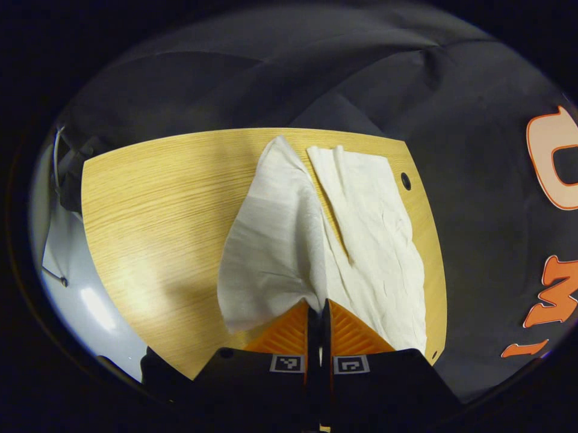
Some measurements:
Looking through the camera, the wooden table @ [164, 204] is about 7.4in away.
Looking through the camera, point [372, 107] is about 18.9in away.
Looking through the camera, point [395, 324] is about 11.9in away.
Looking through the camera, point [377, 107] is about 18.7in away.
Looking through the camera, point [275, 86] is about 17.2in away.
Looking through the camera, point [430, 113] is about 14.9in away.
